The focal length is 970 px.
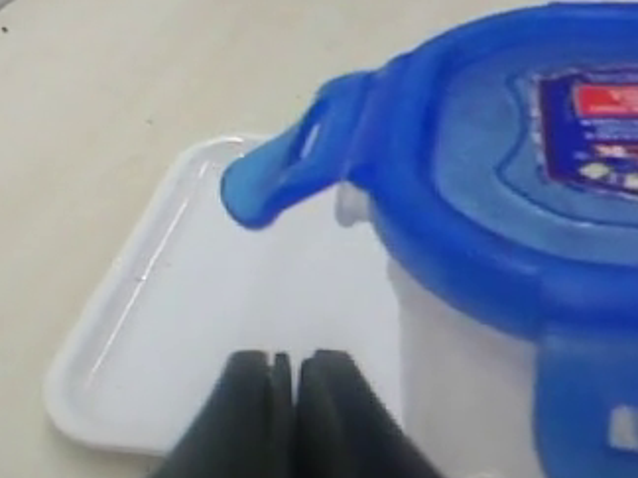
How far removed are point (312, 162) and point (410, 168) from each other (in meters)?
0.021

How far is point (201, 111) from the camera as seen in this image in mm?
510

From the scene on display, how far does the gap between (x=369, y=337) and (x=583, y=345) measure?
254mm

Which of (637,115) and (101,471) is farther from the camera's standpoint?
(101,471)

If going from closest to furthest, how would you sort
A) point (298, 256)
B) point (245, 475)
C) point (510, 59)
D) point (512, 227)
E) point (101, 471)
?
1. point (245, 475)
2. point (512, 227)
3. point (510, 59)
4. point (101, 471)
5. point (298, 256)

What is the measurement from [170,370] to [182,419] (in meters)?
0.025

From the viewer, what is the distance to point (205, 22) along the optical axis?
601 mm

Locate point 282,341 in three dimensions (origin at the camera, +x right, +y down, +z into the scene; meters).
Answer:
(-0.013, 0.038, 0.358)

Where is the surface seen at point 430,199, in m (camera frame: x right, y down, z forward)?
(0.014, -0.005, 0.123)

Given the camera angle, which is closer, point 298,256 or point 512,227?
point 512,227

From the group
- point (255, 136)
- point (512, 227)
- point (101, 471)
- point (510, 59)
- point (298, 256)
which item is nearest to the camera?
point (512, 227)

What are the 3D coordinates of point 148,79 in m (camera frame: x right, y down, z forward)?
(-0.096, -0.090, 0.544)

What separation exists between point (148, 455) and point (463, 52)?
20.9 cm

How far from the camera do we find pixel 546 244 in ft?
0.368

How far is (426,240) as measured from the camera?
0.118 meters

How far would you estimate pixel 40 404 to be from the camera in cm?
34.3

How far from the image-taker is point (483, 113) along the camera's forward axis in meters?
0.140

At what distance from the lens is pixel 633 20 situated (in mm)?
159

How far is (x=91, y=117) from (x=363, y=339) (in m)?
0.231

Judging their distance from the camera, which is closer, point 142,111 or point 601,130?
point 601,130

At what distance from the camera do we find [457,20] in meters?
0.579

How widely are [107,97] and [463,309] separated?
1.459 feet

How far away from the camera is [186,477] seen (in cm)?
8.8
